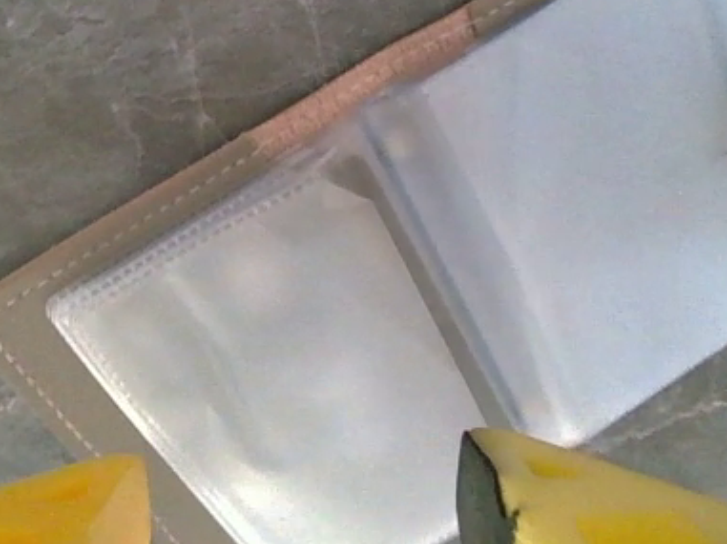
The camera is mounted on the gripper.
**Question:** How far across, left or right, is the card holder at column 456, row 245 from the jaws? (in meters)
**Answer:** I'd say 0.030 meters right.

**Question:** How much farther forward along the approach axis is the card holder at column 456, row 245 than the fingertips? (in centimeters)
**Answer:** 5.9 centimeters from the fingertips.

